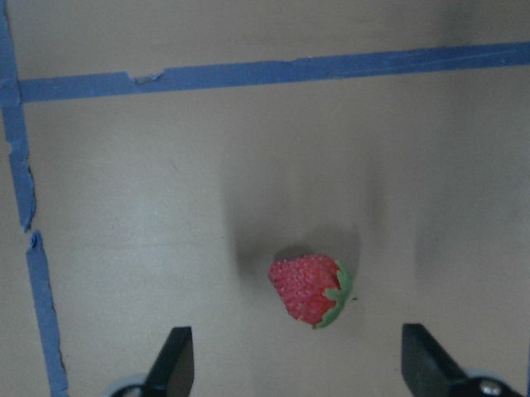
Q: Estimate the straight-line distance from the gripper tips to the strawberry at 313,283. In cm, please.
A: Roughly 2.4 cm.
